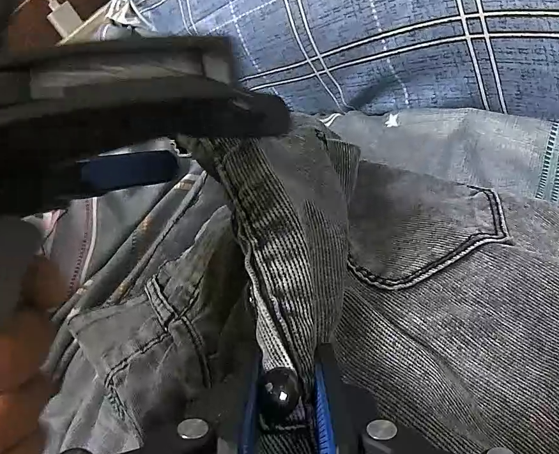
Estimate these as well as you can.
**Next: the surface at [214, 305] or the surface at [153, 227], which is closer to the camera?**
Going with the surface at [214, 305].

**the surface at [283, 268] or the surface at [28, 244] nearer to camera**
Should be the surface at [28, 244].

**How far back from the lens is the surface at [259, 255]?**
Somewhere near 14.6 centimeters.

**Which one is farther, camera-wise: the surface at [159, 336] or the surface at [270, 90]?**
The more distant is the surface at [270, 90].

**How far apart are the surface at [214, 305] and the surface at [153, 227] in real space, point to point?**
17.2 centimeters or so.

